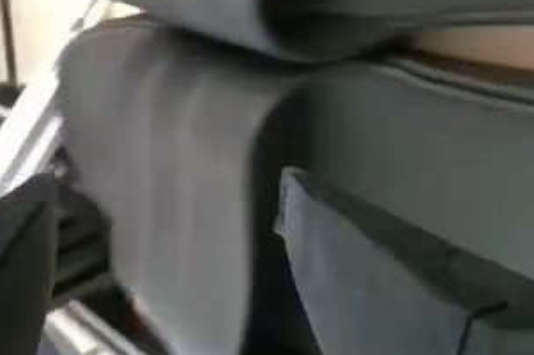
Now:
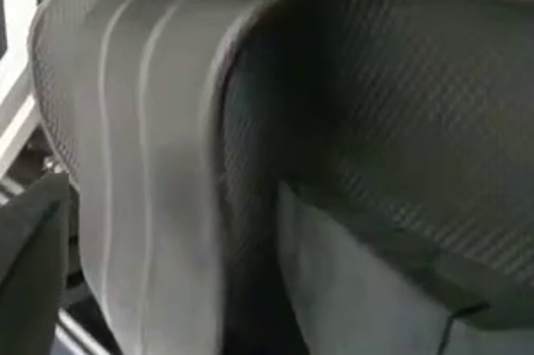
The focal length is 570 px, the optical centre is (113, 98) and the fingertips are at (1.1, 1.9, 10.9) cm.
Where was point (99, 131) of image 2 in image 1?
[137, 168]
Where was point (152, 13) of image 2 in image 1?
[185, 83]
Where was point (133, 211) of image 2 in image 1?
[169, 228]
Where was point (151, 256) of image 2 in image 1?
[185, 269]
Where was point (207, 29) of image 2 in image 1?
[234, 110]
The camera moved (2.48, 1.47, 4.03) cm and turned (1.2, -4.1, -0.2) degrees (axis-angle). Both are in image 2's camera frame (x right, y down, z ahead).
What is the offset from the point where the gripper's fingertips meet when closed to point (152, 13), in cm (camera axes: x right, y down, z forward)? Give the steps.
Match in image 1: (185, 83)
Lens distortion: small
Corrected for the turn = (185, 83) rotated by (-1.2, 4.1, 0.2) degrees = (227, 95)
Parallax in y = 95 - 13 = 82 px
Pixels from centre = 95 - 98 = -3 px
Depth = (focal length × move down - pixels from centre × move ahead) / parallax = (570 × 1.47 - (-3) × 4.03) / 82 = (837.9 - (-12.09)) / 82 = 849.99 / 82 = 10.4 cm
Right of the camera = (x - centre x) × depth / focal length = (152 - 113) × 10.4 / 570 = 0.7 cm
Down from the camera = (y - centre y) × depth / focal length = (13 - 98) × 10.4 / 570 = -1.6 cm
From the fingertips = (right, down, depth) - fingertips = (0.7, -1.6, 10.4) - (1.1, 1.9, 10.9) = (-0.4, -3.5, -0.5) cm
If I closed now, would that point be between the fingertips? no
